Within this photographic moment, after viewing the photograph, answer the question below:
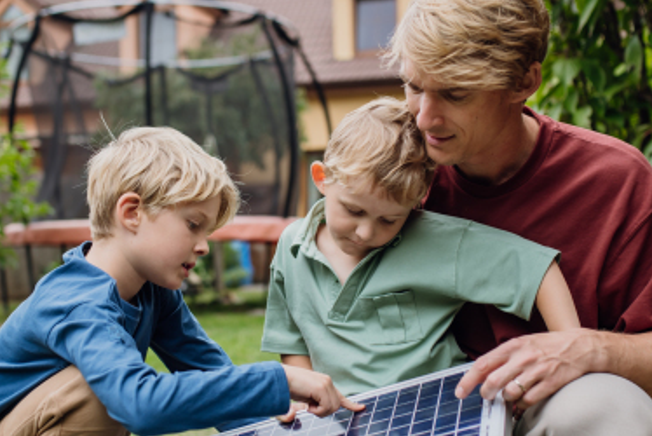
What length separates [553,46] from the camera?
2.97 meters

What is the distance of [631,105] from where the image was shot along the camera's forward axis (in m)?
3.02

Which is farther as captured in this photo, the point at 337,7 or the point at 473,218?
the point at 337,7

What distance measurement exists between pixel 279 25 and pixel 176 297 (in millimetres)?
7395

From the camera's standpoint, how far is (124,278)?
172 centimetres

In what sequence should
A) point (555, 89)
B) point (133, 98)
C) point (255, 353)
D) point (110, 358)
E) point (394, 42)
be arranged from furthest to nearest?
point (133, 98) > point (255, 353) > point (555, 89) > point (394, 42) > point (110, 358)

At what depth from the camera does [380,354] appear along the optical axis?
1.79 meters

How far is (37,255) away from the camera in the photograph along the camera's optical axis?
1088 cm

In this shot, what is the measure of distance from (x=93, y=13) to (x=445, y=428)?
350 inches

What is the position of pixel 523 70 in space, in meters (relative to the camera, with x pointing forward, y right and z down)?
(1.75, 0.43, -0.32)

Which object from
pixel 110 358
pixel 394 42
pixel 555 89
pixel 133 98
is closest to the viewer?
pixel 110 358

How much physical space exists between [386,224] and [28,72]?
7.91 meters

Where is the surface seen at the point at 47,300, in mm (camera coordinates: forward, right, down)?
(1569, -560, 166)

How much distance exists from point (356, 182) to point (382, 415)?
20.7 inches

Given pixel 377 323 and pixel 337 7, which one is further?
pixel 337 7

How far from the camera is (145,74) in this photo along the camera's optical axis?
8040mm

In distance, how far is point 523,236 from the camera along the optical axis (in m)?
1.82

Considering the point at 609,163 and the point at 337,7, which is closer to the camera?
the point at 609,163

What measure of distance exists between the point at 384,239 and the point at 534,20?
574 mm

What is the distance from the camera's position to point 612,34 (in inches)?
117

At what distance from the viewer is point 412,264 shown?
1789 millimetres

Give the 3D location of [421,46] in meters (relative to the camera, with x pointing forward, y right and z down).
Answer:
(1.68, 0.20, -0.36)

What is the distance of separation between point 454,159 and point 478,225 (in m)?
0.16
